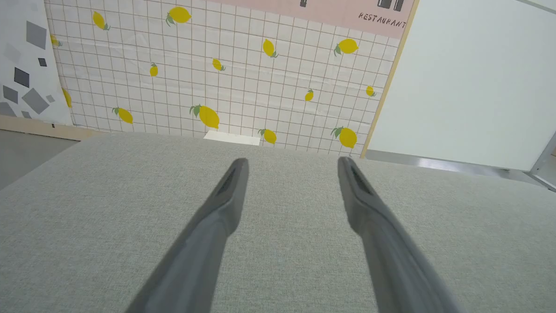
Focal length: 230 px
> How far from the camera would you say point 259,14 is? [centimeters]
Around 77.1 centimeters.
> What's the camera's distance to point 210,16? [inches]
Its depth is about 30.5 inches.
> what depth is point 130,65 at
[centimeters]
I'd estimate 85.6 centimeters.
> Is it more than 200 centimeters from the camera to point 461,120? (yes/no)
No
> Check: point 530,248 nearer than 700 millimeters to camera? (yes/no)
Yes
